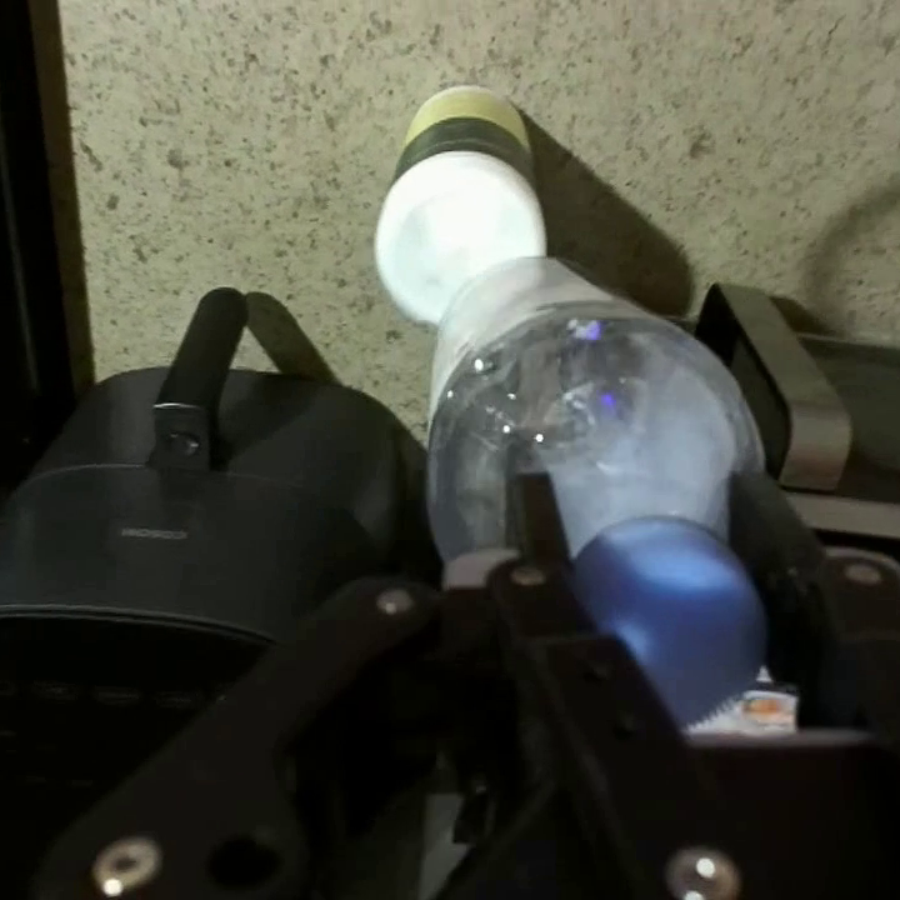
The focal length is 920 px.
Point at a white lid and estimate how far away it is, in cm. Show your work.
Location: (461, 214)
Edge pixels: (379, 273), (525, 180)
Size in the image = sqrt((525 - 379)**2 + (273 - 180)**2) = 173 px
Actual size ~ 8.3 cm
Depth = focal length * actual size / size in the image = 920 * 8.3 / 173 = 44.1 cm
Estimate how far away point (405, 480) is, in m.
0.740
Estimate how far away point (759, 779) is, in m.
0.091
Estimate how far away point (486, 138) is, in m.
0.484
